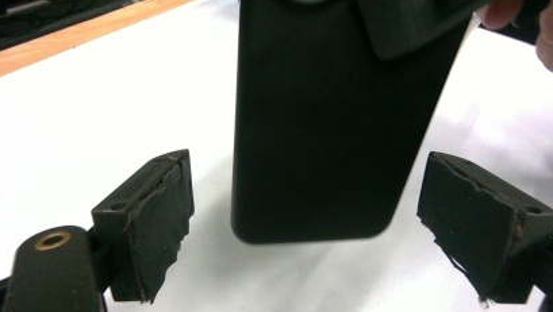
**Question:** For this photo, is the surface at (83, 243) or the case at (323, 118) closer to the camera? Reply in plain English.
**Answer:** The closer one is the surface at (83, 243).

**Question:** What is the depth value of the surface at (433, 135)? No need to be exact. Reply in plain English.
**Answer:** Its depth is about 28 cm.

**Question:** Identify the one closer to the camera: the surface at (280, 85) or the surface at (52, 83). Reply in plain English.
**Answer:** The surface at (280, 85), it seems.

